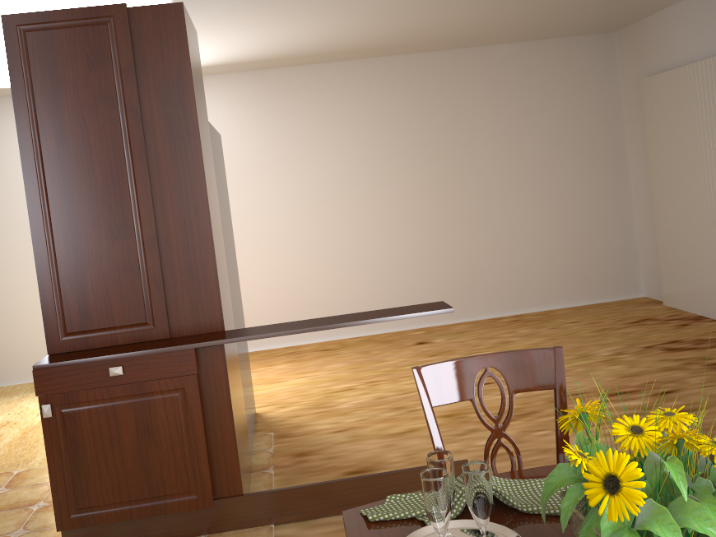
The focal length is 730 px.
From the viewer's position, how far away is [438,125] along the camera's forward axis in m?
6.48

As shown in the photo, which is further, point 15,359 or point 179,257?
point 15,359

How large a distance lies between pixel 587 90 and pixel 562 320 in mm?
2129

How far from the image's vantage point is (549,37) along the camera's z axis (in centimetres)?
644

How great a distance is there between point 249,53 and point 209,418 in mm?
3346

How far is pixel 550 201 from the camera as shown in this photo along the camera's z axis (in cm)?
668

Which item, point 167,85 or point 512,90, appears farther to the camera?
point 512,90

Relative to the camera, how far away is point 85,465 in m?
2.90

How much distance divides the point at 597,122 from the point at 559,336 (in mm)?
2187

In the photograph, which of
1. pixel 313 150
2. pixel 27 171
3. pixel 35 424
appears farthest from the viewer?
pixel 313 150

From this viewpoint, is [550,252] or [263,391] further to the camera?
[550,252]

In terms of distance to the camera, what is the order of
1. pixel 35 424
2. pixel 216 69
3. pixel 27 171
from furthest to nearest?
1. pixel 216 69
2. pixel 35 424
3. pixel 27 171

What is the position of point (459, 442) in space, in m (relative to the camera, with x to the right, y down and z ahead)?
(0.51, 0.87, 3.76)

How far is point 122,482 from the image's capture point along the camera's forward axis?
292 centimetres

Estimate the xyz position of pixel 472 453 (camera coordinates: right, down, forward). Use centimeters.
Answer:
(55, 89, 360)

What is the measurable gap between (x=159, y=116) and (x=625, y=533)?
2.52 metres

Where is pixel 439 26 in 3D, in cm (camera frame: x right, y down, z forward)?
(61, -181, 535)

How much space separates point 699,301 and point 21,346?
5.62m

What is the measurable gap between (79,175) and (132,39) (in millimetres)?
607

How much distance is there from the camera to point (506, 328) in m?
6.19

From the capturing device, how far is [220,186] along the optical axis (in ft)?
12.6

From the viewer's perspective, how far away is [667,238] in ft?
20.2

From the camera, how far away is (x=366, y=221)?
6.50m
